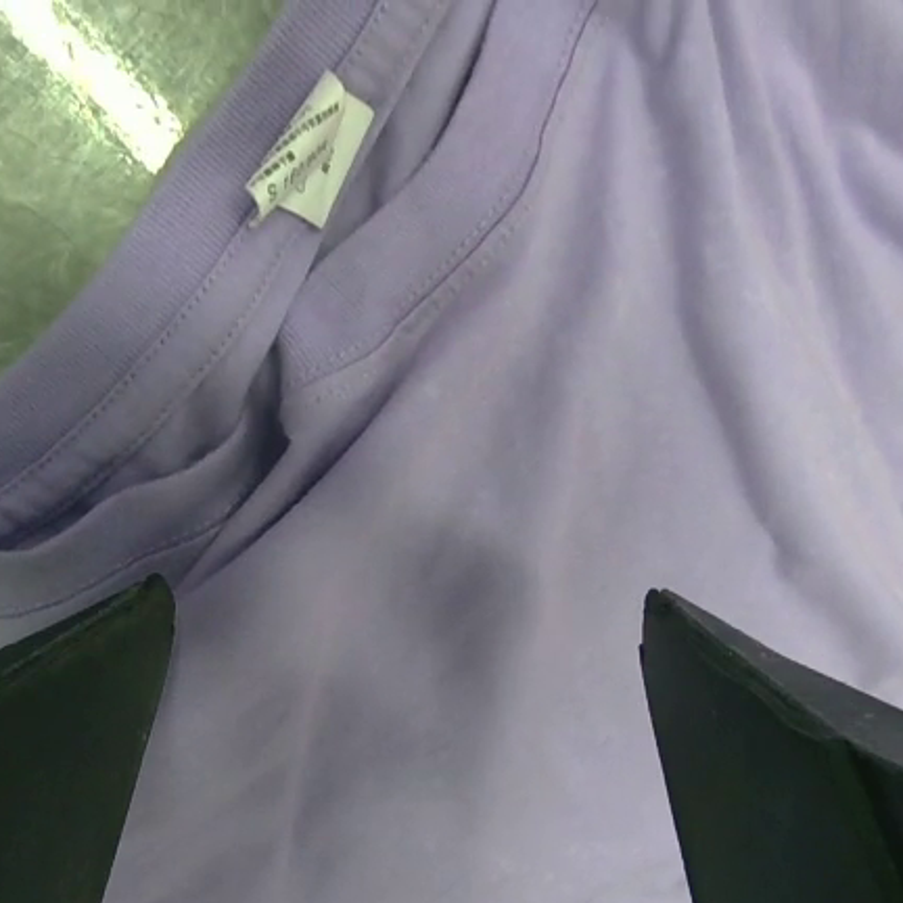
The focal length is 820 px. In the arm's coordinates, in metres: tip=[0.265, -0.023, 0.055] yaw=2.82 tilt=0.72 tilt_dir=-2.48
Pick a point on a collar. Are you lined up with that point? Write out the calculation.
Collar: pixel (128, 429)
Spot straight below the gripper: (328, 533)
Error right in the image ≈ -0.041 m
Error up in the image ≈ 0.028 m
Image right, in the arm's axes = (cos(yaw), sin(yaw)) = (cos(2.82), sin(2.82)) = (-0.949, 0.316)
Image up, in the arm's axes = (-sin(yaw), cos(yaw)) = (-0.316, -0.949)
Move = error right · image right + error up · image up = -0.041 · (-0.949, 0.316) + 0.028 · (-0.316, -0.949) = (0.030, -0.040) m
Target = tip + move = (0.265, -0.023) + (0.030, -0.040) = (0.295, -0.063) m
Distance to move = √(0.030² + (-0.040)²) = 0.050 m
Lined up (within 0.02 m)? 0.050 ≥ 0.02, so no
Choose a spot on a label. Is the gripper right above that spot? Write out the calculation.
Label: pixel (310, 153)
Spot straight below the gripper: (328, 533)
Error right in the image ≈ -0.002 m
Error up in the image ≈ 0.079 m
Image right, in the arm's axes = (cos(yaw), sin(yaw)) = (cos(2.82), sin(2.82)) = (-0.949, 0.316)
Image up, in the arm's axes = (-sin(yaw), cos(yaw)) = (-0.316, -0.949)
Move = error right · image right + error up · image up = -0.002 · (-0.949, 0.316) + 0.079 · (-0.316, -0.949) = (-0.023, -0.076) m
Target = tip + move = (0.265, -0.023) + (-0.023, -0.076) = (0.242, -0.099) m
Distance to move = √((-0.023)² + (-0.076)²) = 0.079 m
Lined up (within 0.02 m)? 0.079 ≥ 0.02, so no
